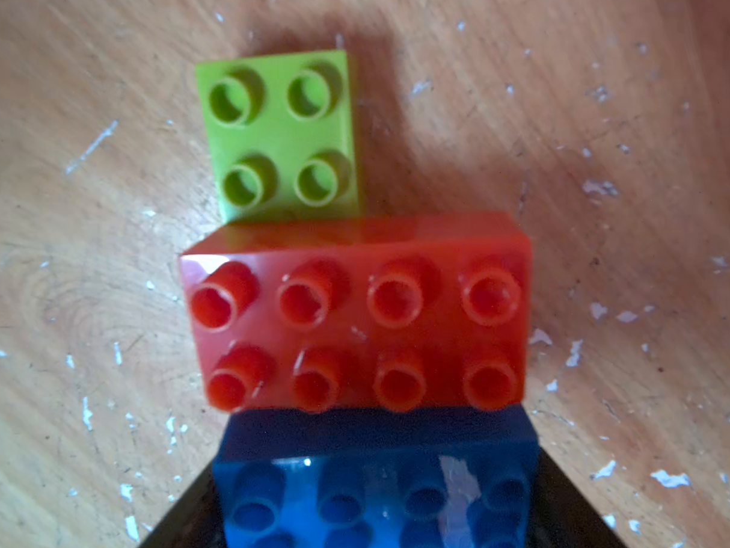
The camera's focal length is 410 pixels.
For the jaws to reach the lime brick at (276, 103), they need to travel 23 mm left, 74 mm up and 23 mm forward.
Right now, the blue lego brick at (353, 492) is 23 mm from the gripper tips.
